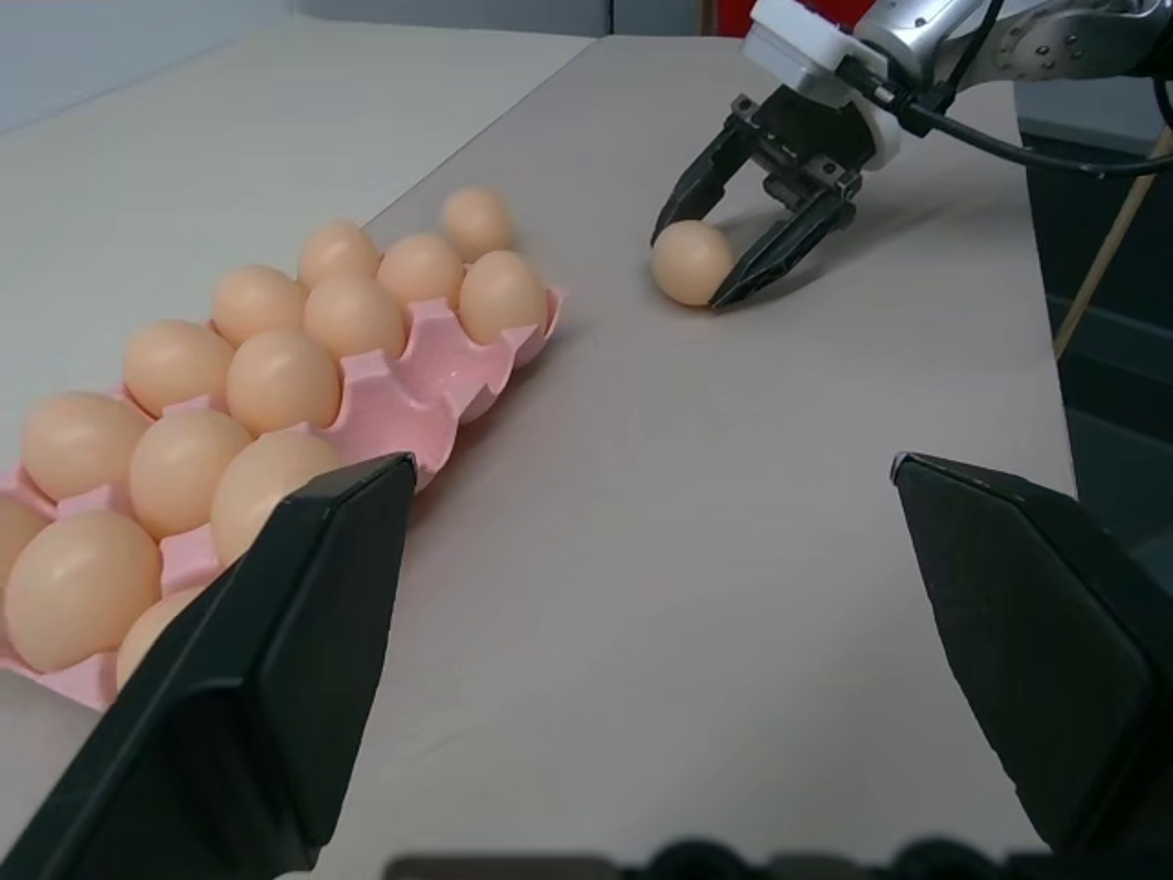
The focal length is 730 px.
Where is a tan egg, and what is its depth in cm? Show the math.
Location: (83, 582)
Endpoints: (57, 523), (106, 650)
Span in the image = sqrt((106 - 57)^2 + (650 - 523)^2) = 136 px
Physical span: about 4.2 cm
Depth = focal length * physical span / span in the image = 730 * 4.2 / 136 = 22.5 cm
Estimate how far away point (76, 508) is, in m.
0.239
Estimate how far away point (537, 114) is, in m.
0.571
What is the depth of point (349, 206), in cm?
46.4
